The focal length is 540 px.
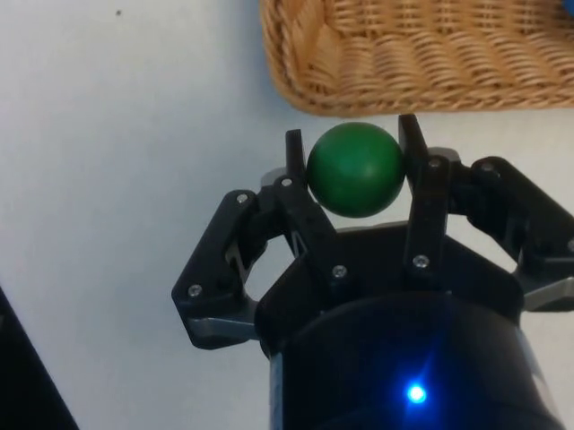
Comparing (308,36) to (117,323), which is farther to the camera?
(117,323)

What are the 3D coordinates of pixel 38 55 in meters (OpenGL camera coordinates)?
(-0.164, 0.111, -0.359)

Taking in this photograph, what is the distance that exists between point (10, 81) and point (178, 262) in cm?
18.0

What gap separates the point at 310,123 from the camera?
38.0cm

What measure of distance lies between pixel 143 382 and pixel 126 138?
0.857ft

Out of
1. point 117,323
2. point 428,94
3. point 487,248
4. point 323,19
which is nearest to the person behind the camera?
point 428,94

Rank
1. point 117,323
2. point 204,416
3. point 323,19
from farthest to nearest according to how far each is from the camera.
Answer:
point 204,416, point 117,323, point 323,19

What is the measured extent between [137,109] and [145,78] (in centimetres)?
2.4

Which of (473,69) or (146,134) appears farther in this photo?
(146,134)

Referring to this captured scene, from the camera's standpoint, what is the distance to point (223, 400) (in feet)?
1.79

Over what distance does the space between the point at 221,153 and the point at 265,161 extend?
1.27 inches

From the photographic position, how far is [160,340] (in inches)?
19.77

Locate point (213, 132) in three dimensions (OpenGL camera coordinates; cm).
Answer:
(-5.3, 6.6, -38.6)

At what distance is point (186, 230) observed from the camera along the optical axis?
1.424ft

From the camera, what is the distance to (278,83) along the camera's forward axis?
0.30m

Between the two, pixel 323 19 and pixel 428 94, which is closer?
pixel 428 94

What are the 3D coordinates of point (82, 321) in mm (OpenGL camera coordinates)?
(-184, -87, -491)

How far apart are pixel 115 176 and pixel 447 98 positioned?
24.3cm

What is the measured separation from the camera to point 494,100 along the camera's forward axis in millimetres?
303

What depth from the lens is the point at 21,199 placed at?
1.382 ft

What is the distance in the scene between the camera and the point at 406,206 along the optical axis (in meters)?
0.42

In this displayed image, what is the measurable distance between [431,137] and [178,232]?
20.6 centimetres

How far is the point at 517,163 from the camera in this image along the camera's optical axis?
394mm
